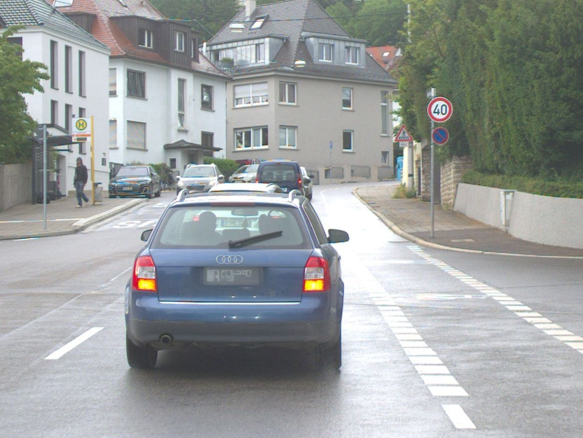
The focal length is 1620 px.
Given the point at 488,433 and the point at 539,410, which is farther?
the point at 539,410

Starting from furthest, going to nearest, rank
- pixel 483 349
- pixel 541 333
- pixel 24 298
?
pixel 24 298 → pixel 541 333 → pixel 483 349

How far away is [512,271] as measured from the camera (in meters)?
28.2

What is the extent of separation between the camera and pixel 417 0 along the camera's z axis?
55140 mm

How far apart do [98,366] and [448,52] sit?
44100 mm

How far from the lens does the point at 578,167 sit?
38952 millimetres

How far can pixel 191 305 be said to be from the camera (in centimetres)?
1186

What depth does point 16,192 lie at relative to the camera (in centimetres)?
6017

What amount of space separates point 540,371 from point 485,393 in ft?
4.72

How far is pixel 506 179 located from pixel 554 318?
27.2 metres

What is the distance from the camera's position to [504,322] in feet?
59.1

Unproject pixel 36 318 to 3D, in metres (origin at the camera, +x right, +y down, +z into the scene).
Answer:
(-2.91, 1.13, 18.45)

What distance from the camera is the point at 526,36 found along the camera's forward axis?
37833 millimetres

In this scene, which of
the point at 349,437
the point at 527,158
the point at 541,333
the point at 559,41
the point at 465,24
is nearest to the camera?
the point at 349,437

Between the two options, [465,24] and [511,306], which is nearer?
[511,306]

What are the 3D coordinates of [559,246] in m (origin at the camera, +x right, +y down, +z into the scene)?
(5.89, 0.61, 35.67)

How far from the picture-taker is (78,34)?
7924cm

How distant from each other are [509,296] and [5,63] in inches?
1564

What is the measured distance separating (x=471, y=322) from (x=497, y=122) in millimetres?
28972

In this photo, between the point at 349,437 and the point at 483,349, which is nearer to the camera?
the point at 349,437

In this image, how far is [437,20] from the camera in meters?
55.3

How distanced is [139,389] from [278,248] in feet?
4.84

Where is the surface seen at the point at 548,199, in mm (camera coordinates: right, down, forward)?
(5777, -446, 36567)
